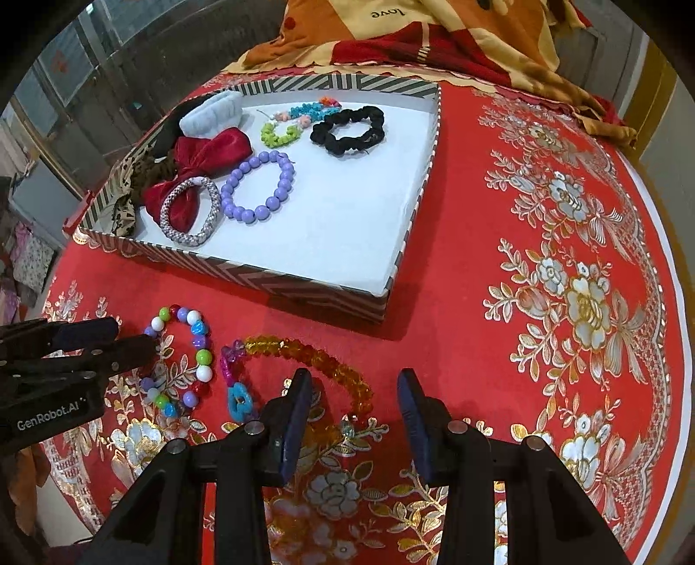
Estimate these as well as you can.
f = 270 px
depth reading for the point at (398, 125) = 20 cm
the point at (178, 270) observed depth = 16 cm
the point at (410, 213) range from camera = 15 cm
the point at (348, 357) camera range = 13 cm
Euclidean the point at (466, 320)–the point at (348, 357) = 7 cm
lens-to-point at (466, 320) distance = 14 cm
